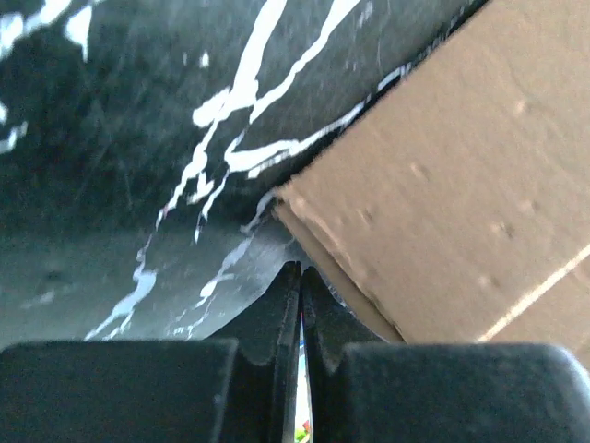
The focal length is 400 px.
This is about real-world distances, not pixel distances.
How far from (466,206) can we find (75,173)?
8.3 cm

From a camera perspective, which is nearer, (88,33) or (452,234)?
(88,33)

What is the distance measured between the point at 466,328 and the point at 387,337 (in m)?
0.018

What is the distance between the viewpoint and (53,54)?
48 millimetres

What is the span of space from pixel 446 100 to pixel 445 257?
4.1 cm

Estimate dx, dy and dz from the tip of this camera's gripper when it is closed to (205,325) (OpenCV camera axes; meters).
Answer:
(-0.039, 0.024, 0.016)

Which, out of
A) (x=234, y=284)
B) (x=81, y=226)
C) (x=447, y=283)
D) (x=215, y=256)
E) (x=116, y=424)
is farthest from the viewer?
(x=234, y=284)

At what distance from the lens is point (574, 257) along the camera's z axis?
90 millimetres

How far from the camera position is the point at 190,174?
3.23 inches

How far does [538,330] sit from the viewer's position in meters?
0.095

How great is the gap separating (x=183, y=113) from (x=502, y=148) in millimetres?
75

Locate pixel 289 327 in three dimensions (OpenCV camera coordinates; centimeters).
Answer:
(-0.1, 2.4, 9.1)

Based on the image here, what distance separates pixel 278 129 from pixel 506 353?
0.069m

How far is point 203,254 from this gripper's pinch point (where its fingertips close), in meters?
0.046

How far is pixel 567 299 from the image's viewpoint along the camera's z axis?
0.313 ft

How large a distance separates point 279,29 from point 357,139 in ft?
0.144

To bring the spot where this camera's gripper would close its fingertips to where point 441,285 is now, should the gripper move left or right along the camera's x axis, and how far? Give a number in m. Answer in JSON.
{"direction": "right", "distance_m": 0.033}

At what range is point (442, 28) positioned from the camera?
102 mm

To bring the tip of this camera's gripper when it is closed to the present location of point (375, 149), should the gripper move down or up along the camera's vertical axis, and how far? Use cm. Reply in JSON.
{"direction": "up", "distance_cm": 3.8}

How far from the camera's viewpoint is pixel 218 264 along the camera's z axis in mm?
126

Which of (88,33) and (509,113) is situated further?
(509,113)

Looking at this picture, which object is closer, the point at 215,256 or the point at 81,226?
the point at 81,226

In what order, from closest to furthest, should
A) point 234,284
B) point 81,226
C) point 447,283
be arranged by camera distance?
1. point 81,226
2. point 447,283
3. point 234,284

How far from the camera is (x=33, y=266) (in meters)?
0.073

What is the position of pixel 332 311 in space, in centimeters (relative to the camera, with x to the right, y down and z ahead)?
(0.9, 2.2, 9.6)

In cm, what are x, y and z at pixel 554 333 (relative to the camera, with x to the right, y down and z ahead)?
(6.3, 2.7, 9.4)

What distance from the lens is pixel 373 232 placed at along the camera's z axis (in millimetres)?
100
